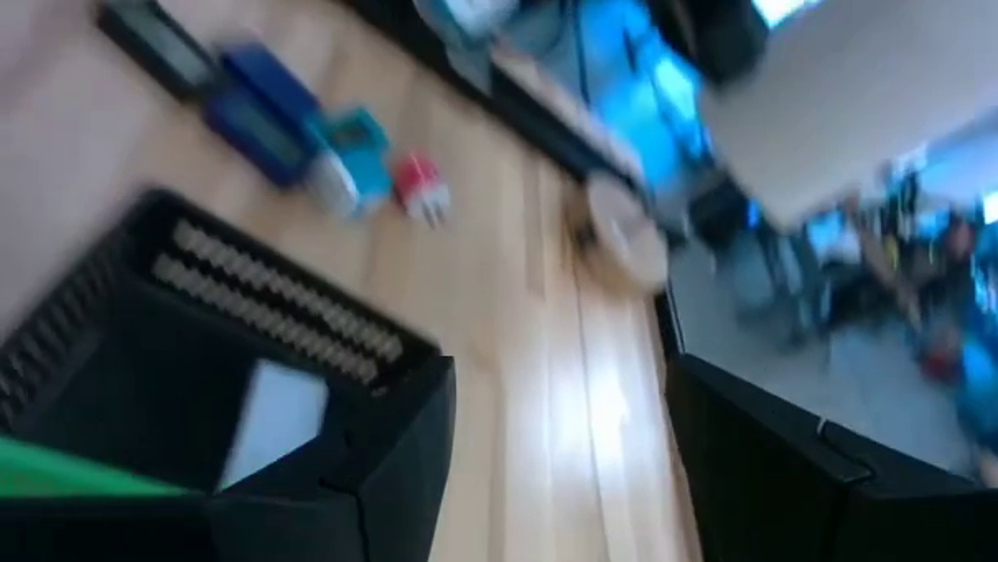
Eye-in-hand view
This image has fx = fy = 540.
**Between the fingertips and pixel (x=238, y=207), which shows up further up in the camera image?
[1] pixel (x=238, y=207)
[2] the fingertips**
1

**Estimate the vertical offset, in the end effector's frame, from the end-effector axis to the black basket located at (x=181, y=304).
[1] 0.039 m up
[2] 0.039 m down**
2

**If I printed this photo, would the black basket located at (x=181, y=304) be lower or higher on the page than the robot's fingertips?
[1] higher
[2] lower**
1

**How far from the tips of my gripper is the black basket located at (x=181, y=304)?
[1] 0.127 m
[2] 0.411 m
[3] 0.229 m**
3

